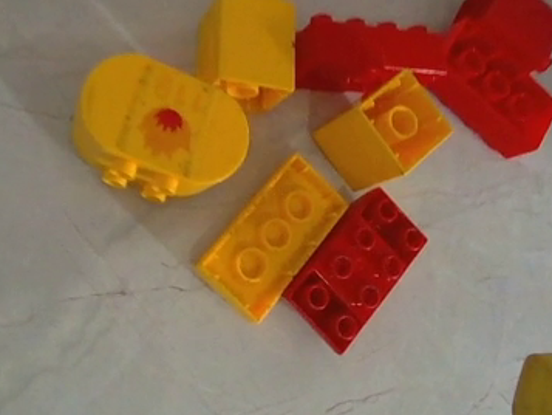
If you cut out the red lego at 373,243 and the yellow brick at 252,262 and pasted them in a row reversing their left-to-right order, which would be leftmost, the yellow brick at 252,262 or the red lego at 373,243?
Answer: the red lego
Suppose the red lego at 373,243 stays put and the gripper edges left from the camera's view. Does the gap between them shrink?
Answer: no
